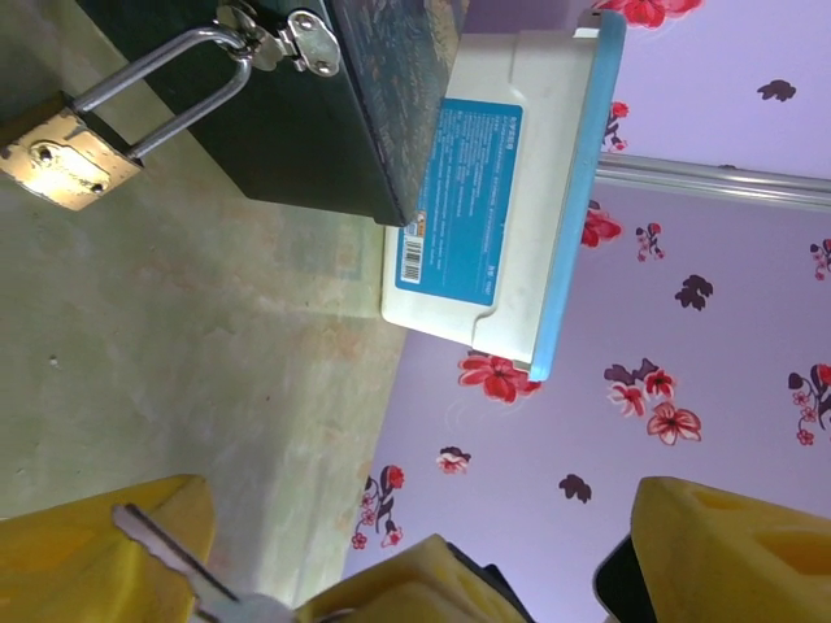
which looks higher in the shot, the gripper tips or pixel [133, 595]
The gripper tips
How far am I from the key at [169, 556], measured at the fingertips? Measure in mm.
Around 44 millimeters
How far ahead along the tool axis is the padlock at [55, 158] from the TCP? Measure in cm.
Around 6.9 centimeters
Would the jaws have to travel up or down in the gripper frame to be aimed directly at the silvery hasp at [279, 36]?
Up
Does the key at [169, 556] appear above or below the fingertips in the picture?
Below
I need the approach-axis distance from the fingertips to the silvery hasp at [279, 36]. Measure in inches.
Around 3.5 inches
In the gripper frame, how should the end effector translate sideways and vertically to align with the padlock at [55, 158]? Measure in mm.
Left: 100 millimeters, up: 42 millimeters
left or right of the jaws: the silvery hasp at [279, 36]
Left
